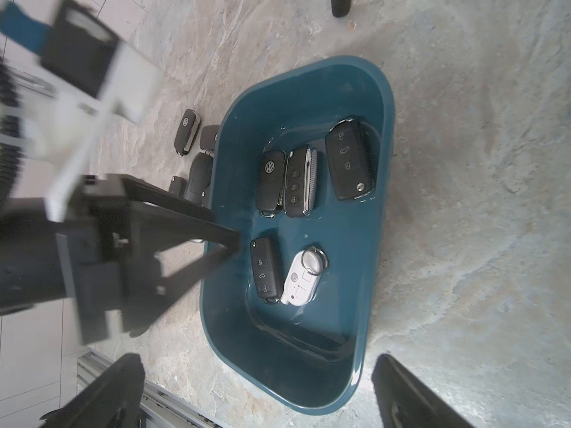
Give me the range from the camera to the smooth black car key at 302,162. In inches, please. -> 9.2 inches
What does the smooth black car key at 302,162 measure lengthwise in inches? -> 2.5 inches
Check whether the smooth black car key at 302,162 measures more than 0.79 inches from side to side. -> Yes
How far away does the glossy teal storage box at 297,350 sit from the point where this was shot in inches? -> 9.7 inches
